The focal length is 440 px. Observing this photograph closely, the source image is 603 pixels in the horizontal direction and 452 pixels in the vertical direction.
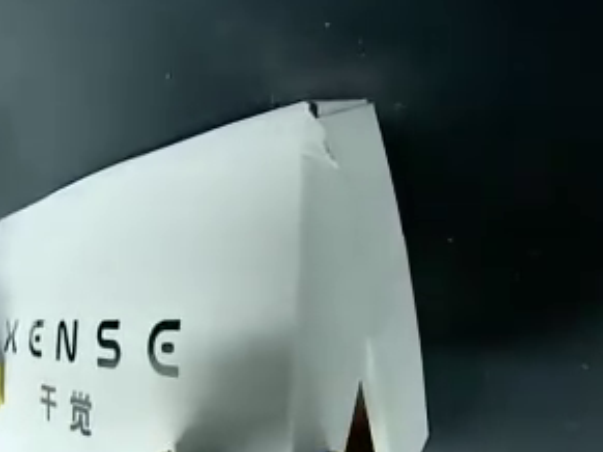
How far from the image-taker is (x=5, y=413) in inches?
6.56

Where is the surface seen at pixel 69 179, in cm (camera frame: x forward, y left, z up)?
(22.2, 12.9, 3.1)

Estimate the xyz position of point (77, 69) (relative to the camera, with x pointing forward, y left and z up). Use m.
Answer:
(0.190, 0.108, 0.084)

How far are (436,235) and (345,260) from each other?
0.040 m

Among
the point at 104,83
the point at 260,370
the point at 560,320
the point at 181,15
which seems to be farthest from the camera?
the point at 104,83

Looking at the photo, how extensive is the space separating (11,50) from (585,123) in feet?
0.937

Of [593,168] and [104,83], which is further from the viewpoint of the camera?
[104,83]

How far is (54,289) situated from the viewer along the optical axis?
6.25 inches

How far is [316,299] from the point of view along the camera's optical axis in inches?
4.32

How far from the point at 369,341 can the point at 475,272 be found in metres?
0.045

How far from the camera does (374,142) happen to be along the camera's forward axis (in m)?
0.136

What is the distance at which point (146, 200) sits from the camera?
140 mm

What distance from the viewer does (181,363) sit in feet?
0.382

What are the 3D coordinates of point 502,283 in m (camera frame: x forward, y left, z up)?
(0.136, -0.068, -0.017)

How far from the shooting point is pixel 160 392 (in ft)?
0.387

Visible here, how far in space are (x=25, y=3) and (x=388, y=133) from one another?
0.214 metres

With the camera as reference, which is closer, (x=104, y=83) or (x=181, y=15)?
(x=181, y=15)

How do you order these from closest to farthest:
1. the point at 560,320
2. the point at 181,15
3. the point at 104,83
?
the point at 560,320
the point at 181,15
the point at 104,83

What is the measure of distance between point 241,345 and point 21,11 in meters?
0.233

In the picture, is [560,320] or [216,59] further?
[216,59]

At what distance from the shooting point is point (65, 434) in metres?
0.138

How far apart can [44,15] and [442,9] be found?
0.197 m

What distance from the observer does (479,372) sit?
14.9cm
